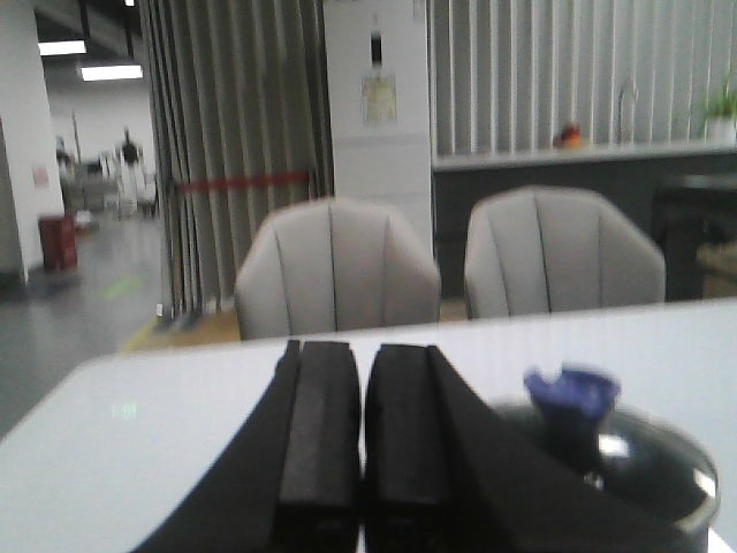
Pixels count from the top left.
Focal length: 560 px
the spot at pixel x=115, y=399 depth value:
707 millimeters
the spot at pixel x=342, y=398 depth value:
91 millimeters
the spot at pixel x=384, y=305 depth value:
1341 millimeters
